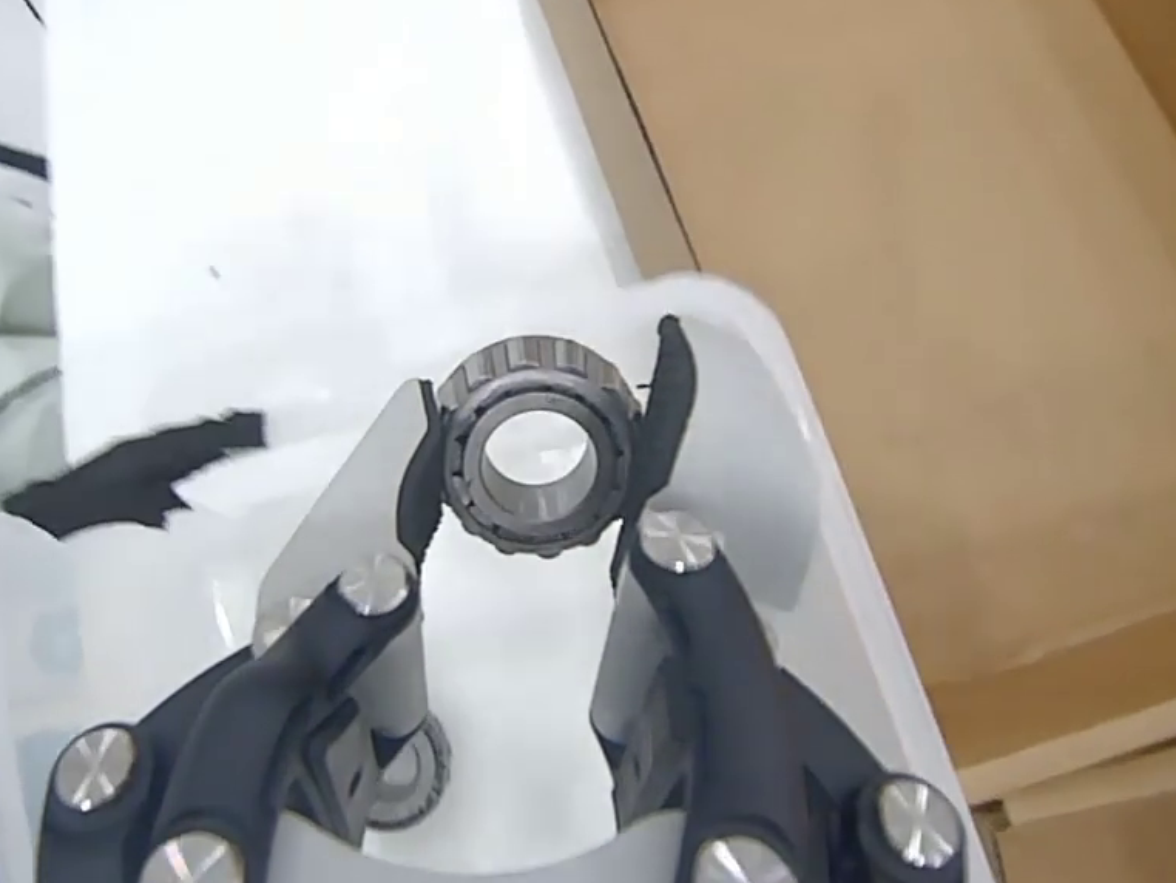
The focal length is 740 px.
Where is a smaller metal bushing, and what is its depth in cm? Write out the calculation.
Pixel: (516, 377)
Opposite edges: (537, 335), (537, 553)
Span in the image = 553 - 335 = 218 px
Real span ≈ 3.7 cm
Depth = focal length * real span / span in the image = 740 * 3.7 / 218 = 12.6 cm
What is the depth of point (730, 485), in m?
0.093
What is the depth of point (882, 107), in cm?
25.7
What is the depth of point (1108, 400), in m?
0.225
